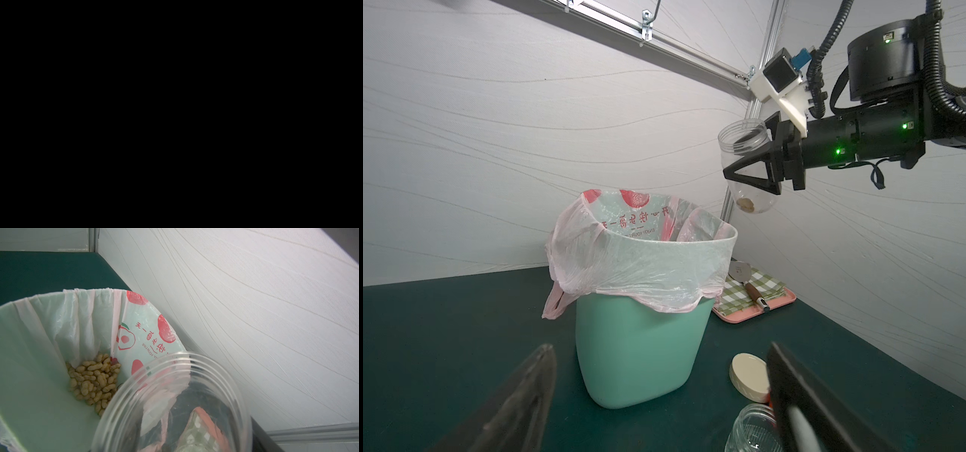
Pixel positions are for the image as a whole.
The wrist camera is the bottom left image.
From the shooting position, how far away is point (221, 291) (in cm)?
42.8

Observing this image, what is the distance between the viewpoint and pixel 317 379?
38.6 cm

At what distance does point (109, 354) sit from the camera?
0.329 metres

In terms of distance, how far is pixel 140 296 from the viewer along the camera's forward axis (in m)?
0.258

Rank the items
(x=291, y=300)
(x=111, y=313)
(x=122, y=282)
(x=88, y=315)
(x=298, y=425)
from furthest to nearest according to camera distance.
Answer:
(x=122, y=282) → (x=298, y=425) → (x=291, y=300) → (x=111, y=313) → (x=88, y=315)

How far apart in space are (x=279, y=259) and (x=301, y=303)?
121mm

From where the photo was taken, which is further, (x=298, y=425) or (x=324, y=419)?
(x=298, y=425)

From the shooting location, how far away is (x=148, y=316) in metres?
0.269

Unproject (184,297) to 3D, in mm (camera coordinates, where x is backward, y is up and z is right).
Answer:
(-515, 149, 3)

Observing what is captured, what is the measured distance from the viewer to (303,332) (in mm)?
354

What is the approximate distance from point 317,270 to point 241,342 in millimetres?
257

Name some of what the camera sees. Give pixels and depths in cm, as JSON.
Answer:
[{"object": "bag", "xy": [84, 329], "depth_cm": 23.2}]

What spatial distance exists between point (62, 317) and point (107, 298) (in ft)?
0.237

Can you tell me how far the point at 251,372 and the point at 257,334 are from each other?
158 mm

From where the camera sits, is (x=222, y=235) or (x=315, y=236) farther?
(x=222, y=235)

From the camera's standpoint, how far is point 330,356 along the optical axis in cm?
34.5

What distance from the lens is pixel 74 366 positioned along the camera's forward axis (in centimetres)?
26.8

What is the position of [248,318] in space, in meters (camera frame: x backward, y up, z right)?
(-0.415, 0.057, 0.213)
